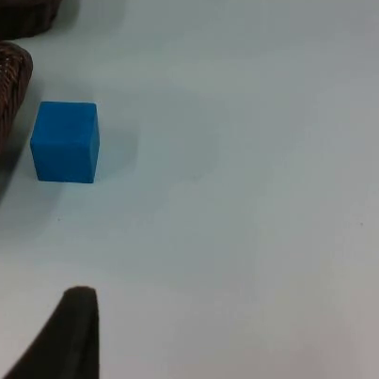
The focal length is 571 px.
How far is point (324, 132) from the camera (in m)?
0.520
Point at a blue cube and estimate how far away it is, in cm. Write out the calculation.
Position in the image: (65, 140)
Endpoints: (63, 181), (65, 102)
Span in pixels = √((65 - 63)² + (181 - 102)²) = 79 px
Real span ≈ 6.8 cm
Distance = focal length × real span / span in pixels = 571 × 6.8 / 79 = 49.1 cm
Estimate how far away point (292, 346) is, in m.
0.396
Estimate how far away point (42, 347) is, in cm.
8.9
